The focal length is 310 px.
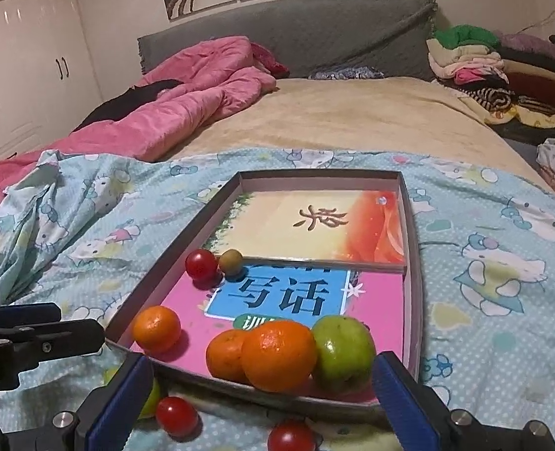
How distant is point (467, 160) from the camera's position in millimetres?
470

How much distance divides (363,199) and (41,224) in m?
0.463

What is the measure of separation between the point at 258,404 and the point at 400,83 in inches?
59.76

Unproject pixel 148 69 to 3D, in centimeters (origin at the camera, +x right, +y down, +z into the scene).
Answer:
(-98.3, -127.2, 202.9)

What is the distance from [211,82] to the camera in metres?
1.371

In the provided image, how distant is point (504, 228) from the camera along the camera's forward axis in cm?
28.3

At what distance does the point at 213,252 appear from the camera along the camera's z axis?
0.300 m

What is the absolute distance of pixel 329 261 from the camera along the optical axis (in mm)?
264

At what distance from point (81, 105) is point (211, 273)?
9.156 ft

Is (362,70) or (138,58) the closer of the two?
(362,70)

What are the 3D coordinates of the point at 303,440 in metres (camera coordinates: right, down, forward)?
(0.016, 0.120, 0.140)

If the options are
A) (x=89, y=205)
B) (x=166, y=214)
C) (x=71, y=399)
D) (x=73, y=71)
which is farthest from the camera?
(x=73, y=71)

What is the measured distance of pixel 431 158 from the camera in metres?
0.442

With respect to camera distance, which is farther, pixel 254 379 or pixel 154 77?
pixel 154 77

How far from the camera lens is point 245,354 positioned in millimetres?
147

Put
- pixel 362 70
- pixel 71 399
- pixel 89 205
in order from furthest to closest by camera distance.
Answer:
1. pixel 362 70
2. pixel 89 205
3. pixel 71 399

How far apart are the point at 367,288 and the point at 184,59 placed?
1.902m

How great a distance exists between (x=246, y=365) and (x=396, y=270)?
16.4 cm

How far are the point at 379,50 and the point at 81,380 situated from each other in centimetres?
205.8

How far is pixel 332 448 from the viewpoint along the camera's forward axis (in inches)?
5.55

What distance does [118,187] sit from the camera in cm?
50.3

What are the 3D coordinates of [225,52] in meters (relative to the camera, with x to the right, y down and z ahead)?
(-0.281, -1.017, 1.544)

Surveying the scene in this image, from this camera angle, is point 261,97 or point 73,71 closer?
point 261,97
